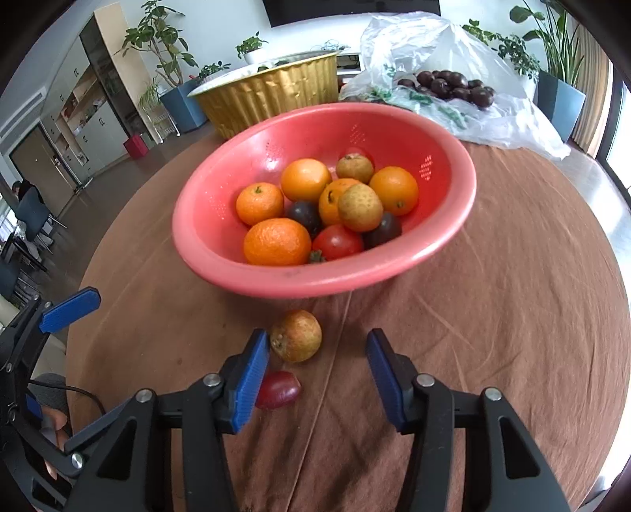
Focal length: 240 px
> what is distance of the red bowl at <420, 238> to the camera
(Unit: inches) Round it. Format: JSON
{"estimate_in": 3}
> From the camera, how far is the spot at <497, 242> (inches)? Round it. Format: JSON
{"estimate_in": 6}
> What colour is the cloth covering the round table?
The cloth is brown.
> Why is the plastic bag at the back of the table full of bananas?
The bag doesn't show bananas; it has small, dark, round fruits on it.
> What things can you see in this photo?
There are fruits in a bowl, a gold-coloured container, a plastic bag of dark round fruits, potted plants, a cloth-covered table and a black gripper with blue tips.
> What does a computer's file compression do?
It makes files take up less storage space by encoding their data more efficiently.
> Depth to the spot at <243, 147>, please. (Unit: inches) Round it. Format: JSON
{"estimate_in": 7}
